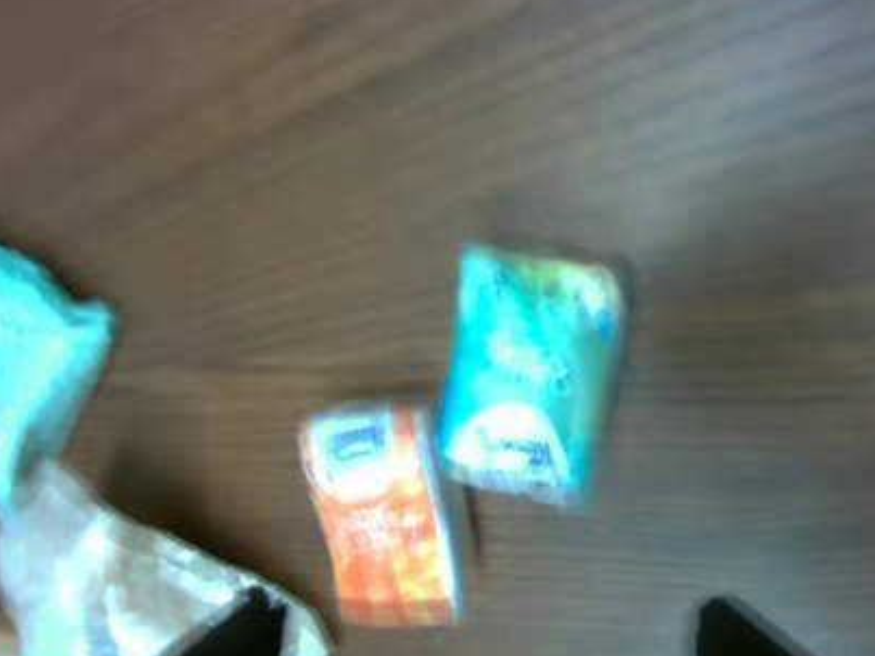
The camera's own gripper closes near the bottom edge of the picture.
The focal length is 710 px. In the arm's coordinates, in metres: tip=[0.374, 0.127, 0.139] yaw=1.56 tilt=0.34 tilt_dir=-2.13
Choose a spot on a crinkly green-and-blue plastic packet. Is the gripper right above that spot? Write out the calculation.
Crinkly green-and-blue plastic packet: pixel (16, 352)
Going straight down, the gripper lands at: (645, 364)
Gap right in the image ≈ -0.261 m
Gap up in the image ≈ -0.010 m
Image right, in the arm's axes = (cos(yaw), sin(yaw)) = (cos(1.56), sin(1.56)) = (0.011, 1.000)
Image up, in the arm's axes = (-sin(yaw), cos(yaw)) = (-1.000, 0.011)
Move = gap right · image right + gap up · image up = -0.261 · (0.011, 1.000) + (-0.010) · (-1.000, 0.011) = (0.007, -0.261) m
Target = tip + move = (0.374, 0.127) + (0.007, -0.261) = (0.381, -0.134) m
Length of the move = √(0.007² + (-0.261)²) = 0.261 m
Lined up (within 0.02 m)? 0.261 ≥ 0.02, so no
